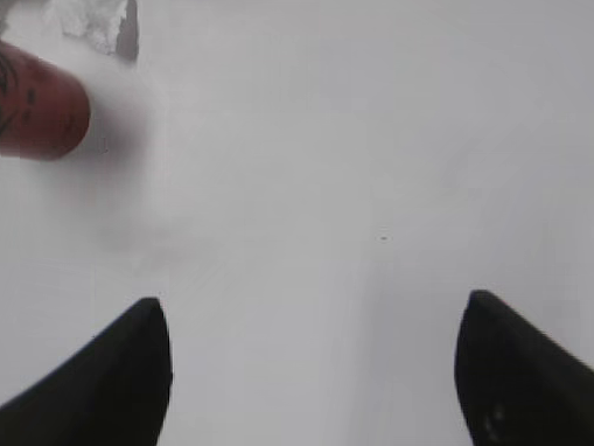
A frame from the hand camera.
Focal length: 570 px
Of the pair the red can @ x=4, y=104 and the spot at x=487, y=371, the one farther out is the red can @ x=4, y=104.
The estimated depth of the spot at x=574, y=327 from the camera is 33.8 cm.
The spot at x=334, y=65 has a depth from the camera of 34.2 cm.
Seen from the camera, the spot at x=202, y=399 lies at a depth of 34.4 cm.
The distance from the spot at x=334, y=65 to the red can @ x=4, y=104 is 17.8 cm.
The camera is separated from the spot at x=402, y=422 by 34.1 cm.
